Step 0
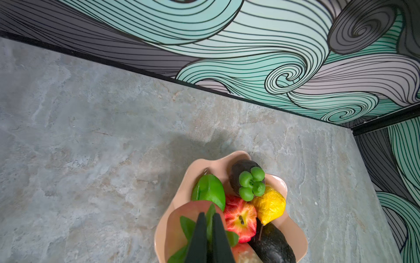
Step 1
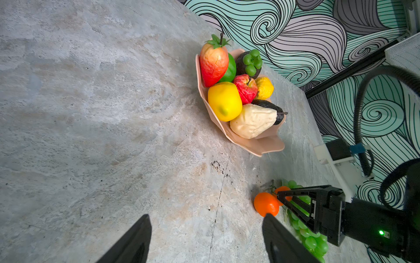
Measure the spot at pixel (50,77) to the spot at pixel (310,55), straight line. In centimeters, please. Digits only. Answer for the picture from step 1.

81.8

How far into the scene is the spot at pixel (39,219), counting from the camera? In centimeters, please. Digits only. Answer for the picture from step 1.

13.7

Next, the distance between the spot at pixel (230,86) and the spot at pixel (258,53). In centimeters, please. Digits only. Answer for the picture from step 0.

10.4

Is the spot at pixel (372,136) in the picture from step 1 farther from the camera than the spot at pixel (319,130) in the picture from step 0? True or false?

True

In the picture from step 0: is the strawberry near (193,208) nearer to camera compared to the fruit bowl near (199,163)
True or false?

True

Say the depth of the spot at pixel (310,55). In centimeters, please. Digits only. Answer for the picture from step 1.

63.1

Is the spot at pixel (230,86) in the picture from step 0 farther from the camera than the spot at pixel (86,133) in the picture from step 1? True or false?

True

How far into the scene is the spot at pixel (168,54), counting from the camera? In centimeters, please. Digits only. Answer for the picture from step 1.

30.8

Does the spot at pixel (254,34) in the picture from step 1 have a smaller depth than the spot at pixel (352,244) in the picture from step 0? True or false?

False

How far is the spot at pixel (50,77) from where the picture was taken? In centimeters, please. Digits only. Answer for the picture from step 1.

18.1

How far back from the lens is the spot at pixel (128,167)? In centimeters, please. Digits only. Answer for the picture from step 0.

25.5

